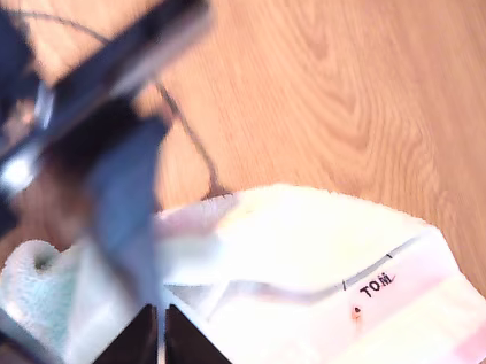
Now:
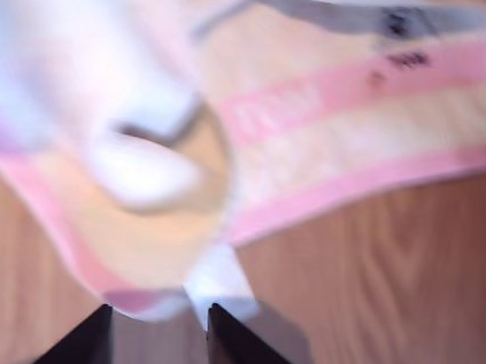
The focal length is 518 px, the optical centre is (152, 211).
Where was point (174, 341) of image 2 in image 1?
out of view
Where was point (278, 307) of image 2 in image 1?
out of view
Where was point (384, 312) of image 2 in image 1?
out of view
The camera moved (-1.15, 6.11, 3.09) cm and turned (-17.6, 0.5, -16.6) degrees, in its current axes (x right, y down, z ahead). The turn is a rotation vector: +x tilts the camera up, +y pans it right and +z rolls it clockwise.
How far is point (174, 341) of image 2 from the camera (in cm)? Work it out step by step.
In image 1: out of view, so can't triangulate
Depth by eye ≈ 25.3 cm
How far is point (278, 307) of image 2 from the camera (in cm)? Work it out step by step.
In image 1: out of view, so can't triangulate
Depth by eye ≈ 25.9 cm
